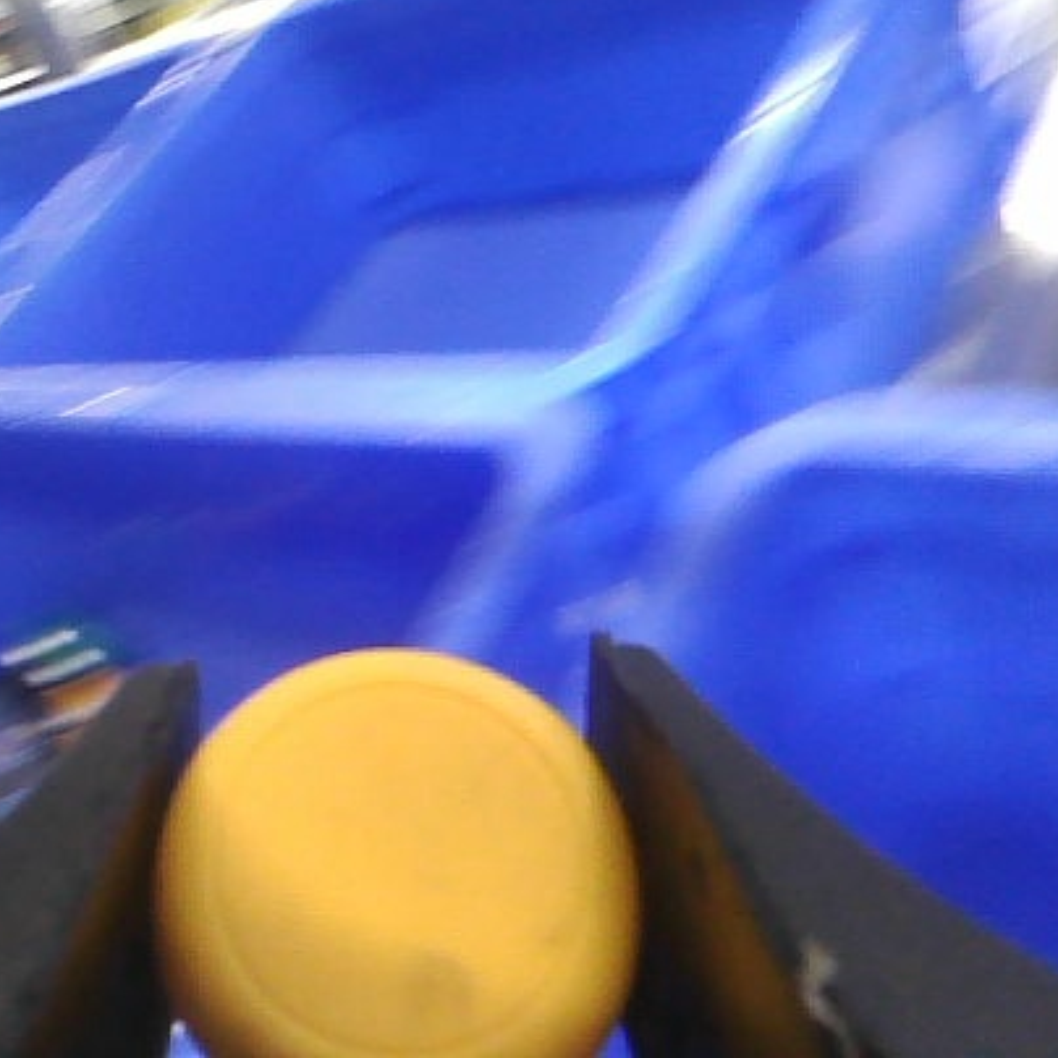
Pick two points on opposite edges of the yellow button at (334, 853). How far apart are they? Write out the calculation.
Actual size ≈ 3.4 cm
Opposite edges: (163, 853), (629, 853)
Apparent size = 629 - 163 = 466 px
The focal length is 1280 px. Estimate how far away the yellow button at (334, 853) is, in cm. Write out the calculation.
Distance = focal length · actual size / apparent size = 1280 · 3.4 / 466 = 9.3 cm
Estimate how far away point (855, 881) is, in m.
0.08
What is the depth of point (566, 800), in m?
0.10
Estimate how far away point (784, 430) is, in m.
0.28
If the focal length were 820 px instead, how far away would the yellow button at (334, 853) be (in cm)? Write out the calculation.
Distance = focal length · actual size / apparent size = 820 · 3.4 / 466 = 6.0 cm
